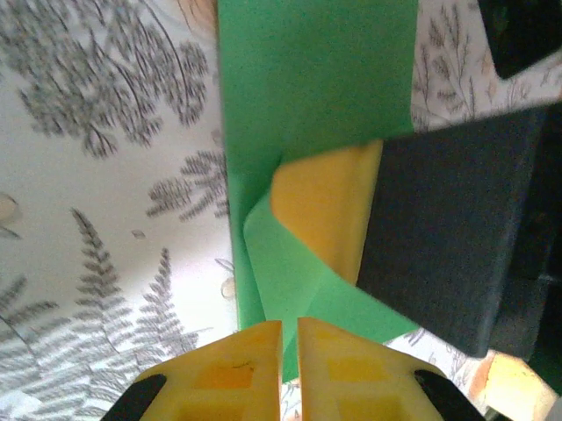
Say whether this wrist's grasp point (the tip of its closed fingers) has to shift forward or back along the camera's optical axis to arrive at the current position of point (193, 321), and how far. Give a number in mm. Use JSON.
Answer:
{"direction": "forward", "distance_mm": 28}

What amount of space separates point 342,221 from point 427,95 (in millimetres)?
118

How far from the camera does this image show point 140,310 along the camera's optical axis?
109 mm

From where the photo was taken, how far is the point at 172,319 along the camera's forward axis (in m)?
0.117

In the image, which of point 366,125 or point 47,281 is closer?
point 47,281

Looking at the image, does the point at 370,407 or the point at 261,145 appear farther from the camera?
the point at 261,145

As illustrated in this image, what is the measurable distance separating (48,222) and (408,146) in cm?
9.3

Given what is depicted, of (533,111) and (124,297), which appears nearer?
(533,111)

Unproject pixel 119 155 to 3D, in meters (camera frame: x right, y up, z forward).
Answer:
(-0.046, 0.016, 0.096)

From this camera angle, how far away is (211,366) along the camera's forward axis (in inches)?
2.70

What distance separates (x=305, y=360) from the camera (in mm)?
68

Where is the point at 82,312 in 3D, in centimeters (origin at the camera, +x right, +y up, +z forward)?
(-5.9, -3.0, 9.9)

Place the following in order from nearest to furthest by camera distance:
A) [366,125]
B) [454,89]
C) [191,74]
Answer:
[191,74] < [366,125] < [454,89]

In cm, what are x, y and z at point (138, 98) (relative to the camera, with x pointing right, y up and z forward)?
(-4.1, 3.1, 9.5)

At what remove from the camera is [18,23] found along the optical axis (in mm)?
77

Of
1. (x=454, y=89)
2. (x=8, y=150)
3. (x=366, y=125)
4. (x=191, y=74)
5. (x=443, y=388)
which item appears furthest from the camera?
(x=454, y=89)

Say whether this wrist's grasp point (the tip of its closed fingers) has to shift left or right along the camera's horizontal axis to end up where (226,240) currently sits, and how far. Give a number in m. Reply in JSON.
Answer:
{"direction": "left", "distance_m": 0.022}

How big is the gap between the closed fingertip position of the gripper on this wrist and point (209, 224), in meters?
0.046

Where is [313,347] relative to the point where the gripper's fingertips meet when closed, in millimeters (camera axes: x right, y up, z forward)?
(5, 5, -21)

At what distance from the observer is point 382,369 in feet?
0.211

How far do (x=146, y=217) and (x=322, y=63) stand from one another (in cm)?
8.4

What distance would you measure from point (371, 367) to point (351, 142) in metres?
0.099

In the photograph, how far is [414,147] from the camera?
7.6 cm

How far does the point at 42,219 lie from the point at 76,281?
20mm

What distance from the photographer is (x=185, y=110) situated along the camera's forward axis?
4.06 inches

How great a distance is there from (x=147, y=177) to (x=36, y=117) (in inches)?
1.19

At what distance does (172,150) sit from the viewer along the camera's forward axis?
104 mm
